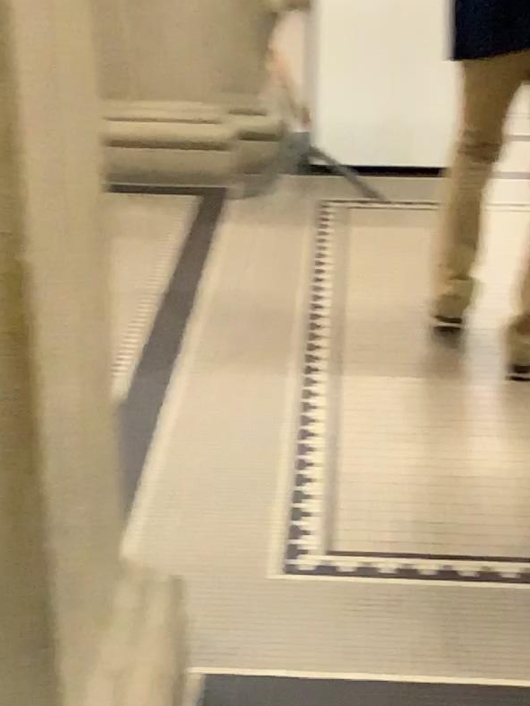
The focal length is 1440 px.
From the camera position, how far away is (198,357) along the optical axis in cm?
384

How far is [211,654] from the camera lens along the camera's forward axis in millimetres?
2544

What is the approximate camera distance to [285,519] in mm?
3000

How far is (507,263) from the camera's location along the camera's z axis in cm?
382

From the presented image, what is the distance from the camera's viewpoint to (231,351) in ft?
12.8

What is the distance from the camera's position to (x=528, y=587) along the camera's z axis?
276cm

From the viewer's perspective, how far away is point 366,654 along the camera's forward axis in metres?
2.54

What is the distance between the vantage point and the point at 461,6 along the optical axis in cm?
347

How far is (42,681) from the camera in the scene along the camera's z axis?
1.75 metres
